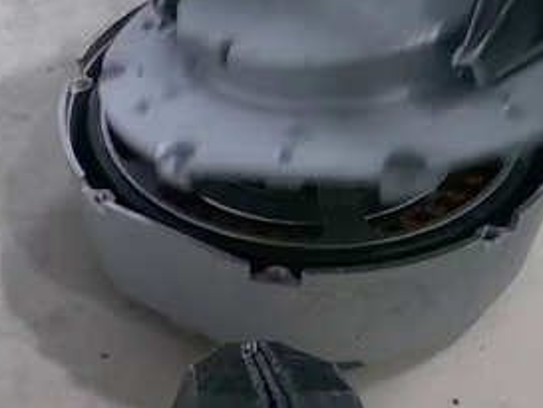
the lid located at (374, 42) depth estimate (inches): 4.5
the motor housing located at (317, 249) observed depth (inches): 4.7
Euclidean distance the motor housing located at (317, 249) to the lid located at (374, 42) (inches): 1.2
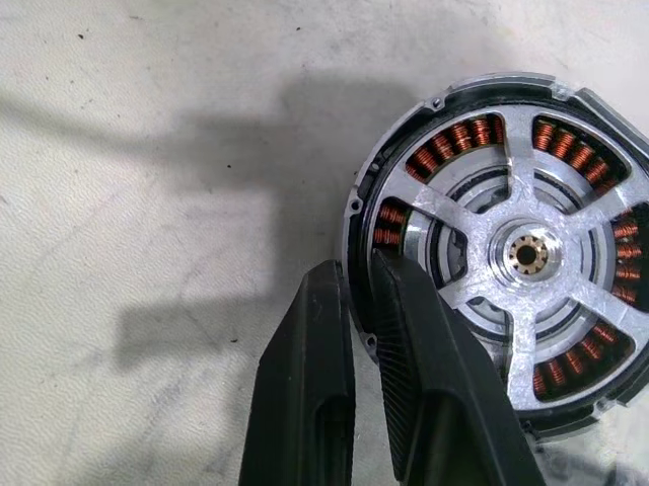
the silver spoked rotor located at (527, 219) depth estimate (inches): 3.9
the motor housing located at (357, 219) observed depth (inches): 4.1
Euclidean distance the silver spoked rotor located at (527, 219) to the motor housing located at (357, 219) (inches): 1.7
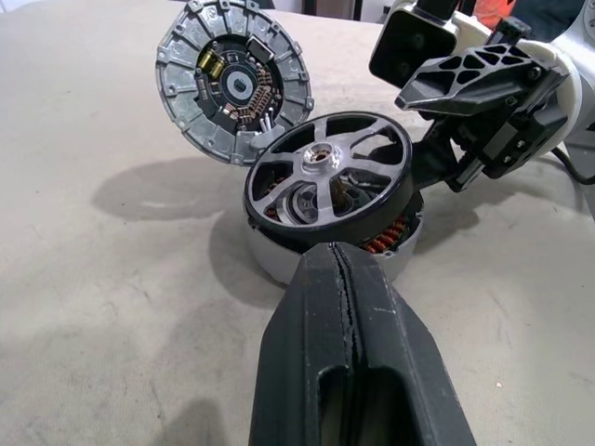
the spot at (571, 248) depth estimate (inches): 8.4
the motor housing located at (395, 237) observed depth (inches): 6.8
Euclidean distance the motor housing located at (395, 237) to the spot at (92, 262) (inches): 6.1
